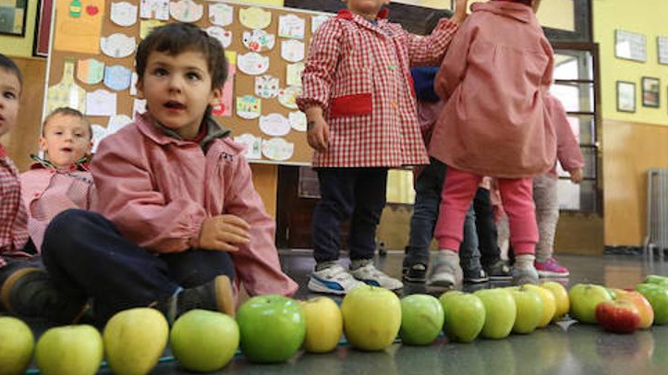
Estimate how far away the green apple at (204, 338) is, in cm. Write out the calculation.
Endpoints: (169, 339), (240, 339)
True size ≈ 13.7 cm
Size in the image = 240 - 169 = 71 px
Focal length ≈ 580 px
Distance from the camera = focal length · true size / size in the image = 580 · 13.7 / 71 = 111.9 cm
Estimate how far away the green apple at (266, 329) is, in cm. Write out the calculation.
Endpoints: (238, 329), (305, 329)
True size ≈ 13.7 cm
Size in the image = 305 - 238 = 67 px
Distance from the camera = focal length · true size / size in the image = 580 · 13.7 / 67 = 118.6 cm
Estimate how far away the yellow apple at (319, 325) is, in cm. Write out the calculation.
Endpoints: (321, 296), (321, 354)
True size ≈ 12.8 cm
Size in the image = 354 - 296 = 58 px
Distance from the camera = focal length · true size / size in the image = 580 · 12.8 / 58 = 128.0 cm
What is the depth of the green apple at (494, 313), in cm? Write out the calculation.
Endpoints: (497, 288), (497, 339)
True size ≈ 13.1 cm
Size in the image = 339 - 288 = 51 px
Distance from the camera = focal length · true size / size in the image = 580 · 13.1 / 51 = 149.0 cm
